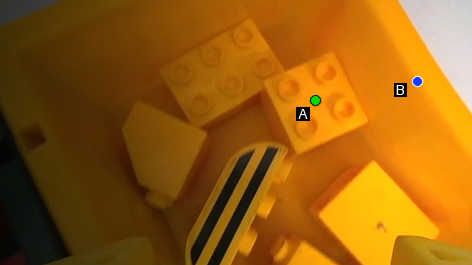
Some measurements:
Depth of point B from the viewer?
around 122 mm

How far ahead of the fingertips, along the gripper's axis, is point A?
around 71 mm

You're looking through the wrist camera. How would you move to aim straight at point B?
45 mm right, 27 mm up

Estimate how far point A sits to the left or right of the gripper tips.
17 mm right

